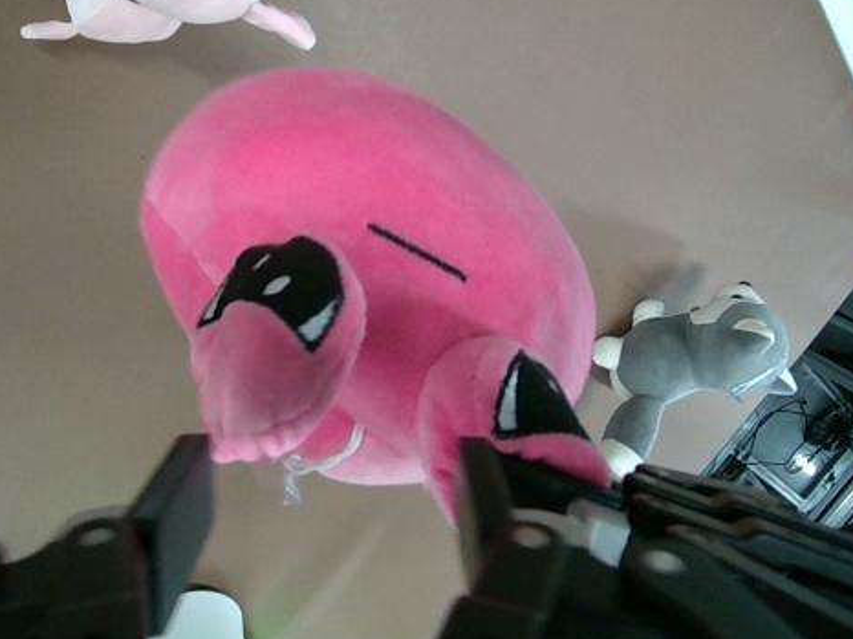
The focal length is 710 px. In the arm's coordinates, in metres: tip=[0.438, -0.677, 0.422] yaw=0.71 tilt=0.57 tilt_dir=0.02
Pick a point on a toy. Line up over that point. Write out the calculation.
Toy: at (372, 242)
Where the gripper would land: (287, 421)
Error right in the image ≈ 0.051 m
Error up in the image ≈ 0.018 m
Image right, in the arm's axes = (cos(yaw), sin(yaw)) = (cos(0.71), sin(0.71)) = (0.758, 0.652)
Image up, in the arm's axes = (-sin(yaw), cos(yaw)) = (-0.652, 0.758)
Move = error right × image right + error up × image up = 0.051 × (0.758, 0.652) + 0.018 × (-0.652, 0.758) = (0.027, 0.047) m
New position = tip + move = (0.438, -0.677) + (0.027, 0.047) = (0.465, -0.630) m
Distance to move = √(0.027² + 0.047²) = 0.054 m
Lined up already (within 0.02 m)? 0.054 ≥ 0.02, so no
